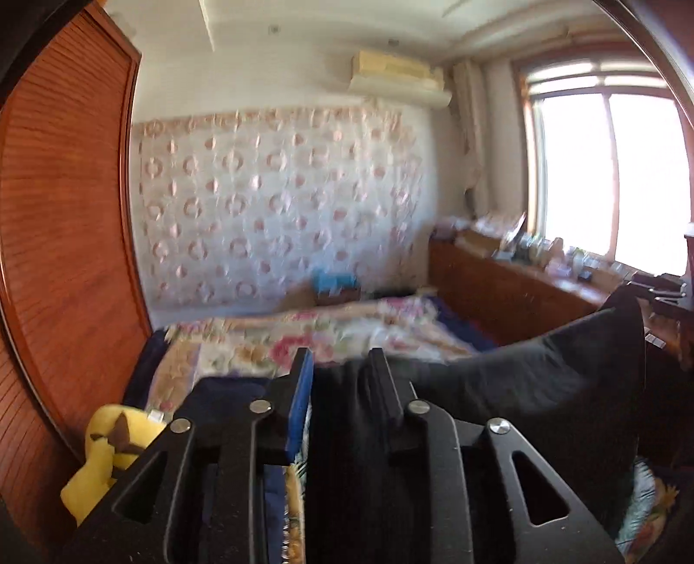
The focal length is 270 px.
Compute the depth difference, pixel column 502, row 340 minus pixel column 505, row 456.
About 1.42 m.
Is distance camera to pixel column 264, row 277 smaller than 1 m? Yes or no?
No.
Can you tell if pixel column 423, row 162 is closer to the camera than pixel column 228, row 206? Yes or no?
No.
